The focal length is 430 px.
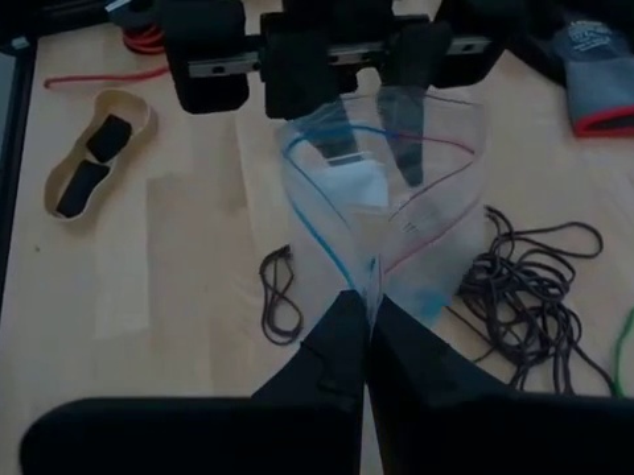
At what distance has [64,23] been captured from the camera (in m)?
0.473

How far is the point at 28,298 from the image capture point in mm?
335

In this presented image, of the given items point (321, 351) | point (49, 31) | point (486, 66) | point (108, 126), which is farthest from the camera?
point (49, 31)

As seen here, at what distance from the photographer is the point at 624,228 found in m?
0.319

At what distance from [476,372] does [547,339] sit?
0.257 meters

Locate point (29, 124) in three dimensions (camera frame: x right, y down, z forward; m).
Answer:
(-0.282, -0.111, 0.419)

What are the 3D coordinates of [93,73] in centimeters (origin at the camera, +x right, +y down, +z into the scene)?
(-23.2, -17.1, 44.5)

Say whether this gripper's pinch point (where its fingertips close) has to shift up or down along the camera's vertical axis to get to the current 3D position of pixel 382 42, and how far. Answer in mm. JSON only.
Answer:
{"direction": "up", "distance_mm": 122}

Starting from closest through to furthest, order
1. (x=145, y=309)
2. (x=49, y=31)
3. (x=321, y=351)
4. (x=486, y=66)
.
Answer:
(x=321, y=351) → (x=486, y=66) → (x=145, y=309) → (x=49, y=31)

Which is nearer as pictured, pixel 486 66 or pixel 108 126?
pixel 486 66

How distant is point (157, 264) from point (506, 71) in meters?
0.356

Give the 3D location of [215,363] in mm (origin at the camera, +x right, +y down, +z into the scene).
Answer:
(-71, 89, 300)

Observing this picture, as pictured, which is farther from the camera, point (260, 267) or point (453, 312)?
point (260, 267)

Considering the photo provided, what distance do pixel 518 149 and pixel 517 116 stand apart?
0.120 feet

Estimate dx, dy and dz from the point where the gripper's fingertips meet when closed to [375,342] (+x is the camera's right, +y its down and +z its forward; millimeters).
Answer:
(0, 1, -27)

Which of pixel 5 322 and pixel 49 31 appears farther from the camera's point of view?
pixel 49 31

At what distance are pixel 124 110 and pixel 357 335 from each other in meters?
0.401

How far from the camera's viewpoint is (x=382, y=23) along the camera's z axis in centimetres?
22.3

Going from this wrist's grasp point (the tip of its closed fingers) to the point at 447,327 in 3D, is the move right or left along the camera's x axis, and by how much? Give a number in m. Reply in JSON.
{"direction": "right", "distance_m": 0.080}

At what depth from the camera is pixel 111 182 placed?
1.223ft

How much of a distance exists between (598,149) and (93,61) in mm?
495

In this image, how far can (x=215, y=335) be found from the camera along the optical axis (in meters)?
0.309

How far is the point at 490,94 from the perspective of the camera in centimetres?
38.9

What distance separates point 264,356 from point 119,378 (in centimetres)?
10.4

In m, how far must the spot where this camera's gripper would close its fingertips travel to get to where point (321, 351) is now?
0.038

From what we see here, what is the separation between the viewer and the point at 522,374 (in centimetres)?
27.7

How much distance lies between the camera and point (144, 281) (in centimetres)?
33.4
